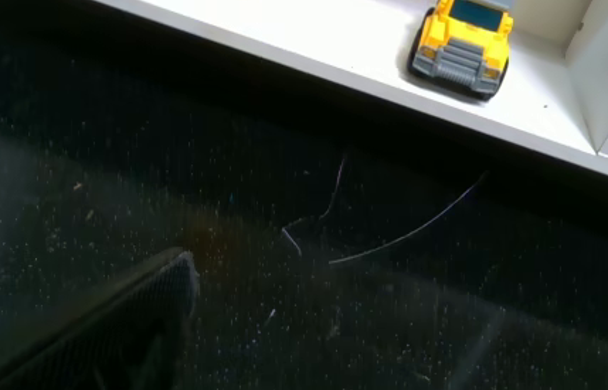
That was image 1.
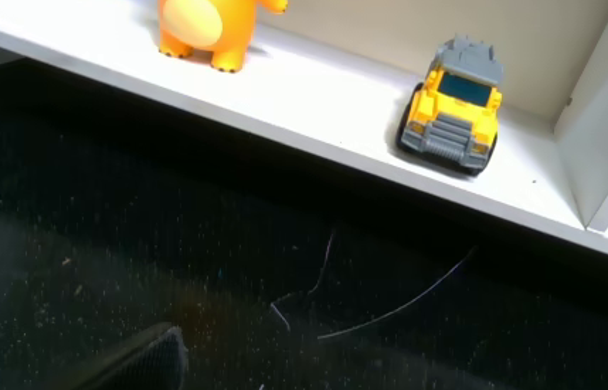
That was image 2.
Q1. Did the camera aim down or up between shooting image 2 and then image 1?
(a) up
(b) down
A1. (b)

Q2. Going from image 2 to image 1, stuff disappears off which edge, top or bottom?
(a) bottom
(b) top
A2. (b)

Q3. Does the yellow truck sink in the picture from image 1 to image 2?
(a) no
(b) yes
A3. (b)

